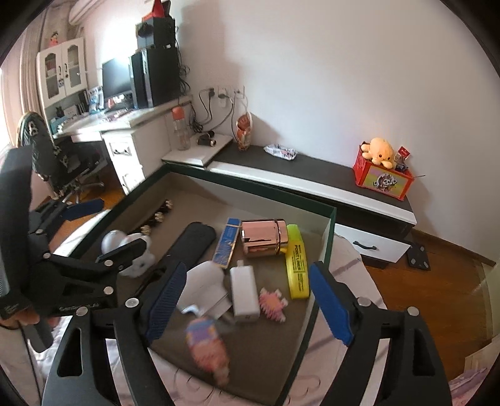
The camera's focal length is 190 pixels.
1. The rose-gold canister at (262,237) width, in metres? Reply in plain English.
The physical width of the rose-gold canister at (262,237) comes out to 0.05 m.
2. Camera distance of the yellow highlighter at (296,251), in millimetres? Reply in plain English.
The distance from the camera to the yellow highlighter at (296,251) is 231 mm.
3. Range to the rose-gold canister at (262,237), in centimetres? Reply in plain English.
The camera sees the rose-gold canister at (262,237) at a depth of 22 cm.
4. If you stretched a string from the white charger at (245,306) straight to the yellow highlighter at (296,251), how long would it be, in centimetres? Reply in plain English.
Going straight from the white charger at (245,306) to the yellow highlighter at (296,251) covers 10 cm.
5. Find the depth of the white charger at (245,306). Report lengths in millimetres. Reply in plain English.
In camera coordinates, the white charger at (245,306) has a depth of 160 mm.
